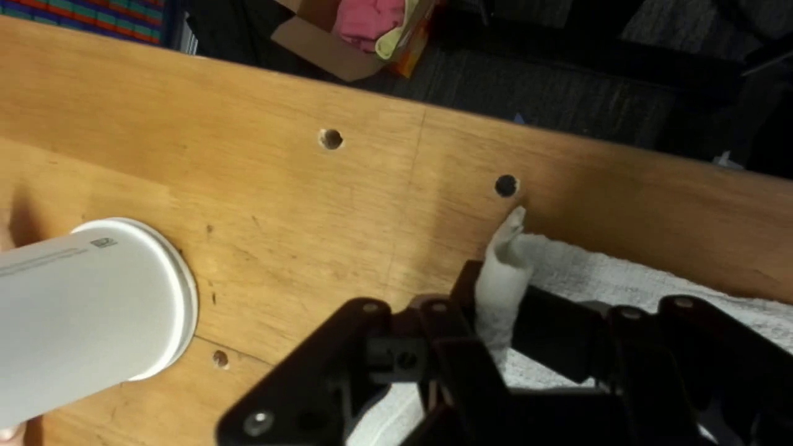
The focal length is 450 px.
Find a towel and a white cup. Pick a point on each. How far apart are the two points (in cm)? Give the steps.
Towel: pixel (582, 274), depth ~ 17.9 cm
White cup: pixel (100, 298), depth ~ 19.8 cm
Offset across the image ~ 20.3 cm
Depth offset = 19.8 - 17.9 = 1.9 cm
Total distance = sqrt(offset across the image**2 + depth offset**2) = sqrt(20.3**2 + 1.9**2) = 20.4 cm
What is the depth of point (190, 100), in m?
0.224
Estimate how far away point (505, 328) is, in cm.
13.8
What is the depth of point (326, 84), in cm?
20.4
